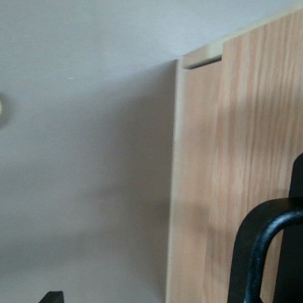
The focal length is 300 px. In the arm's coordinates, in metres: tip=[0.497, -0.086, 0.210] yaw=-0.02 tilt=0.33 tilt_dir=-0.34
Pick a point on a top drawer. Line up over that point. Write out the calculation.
Top drawer: pixel (276, 151)
Spot straight below the gripper: (105, 186)
Offset right in the image ≈ 0.073 m
Offset up in the image ≈ 0.068 m
Image right, in the arm's axes = (cos(yaw), sin(yaw)) = (cos(-0.02), sin(-0.02)) = (1.000, -0.020)
Image up, in the arm's axes = (-sin(yaw), cos(yaw)) = (0.020, 1.000)
Move = offset right × image right + offset up × image up = 0.073 × (1.000, -0.020) + 0.068 × (0.020, 1.000) = (0.074, 0.067) m
Goal = tip + move = (0.497, -0.086) + (0.074, 0.067) = (0.571, -0.019) m
Length of the move = √(0.074² + 0.067²) = 0.100 m
Lined up to begin with (within 0.02 m)? 0.100 ≥ 0.02, so no
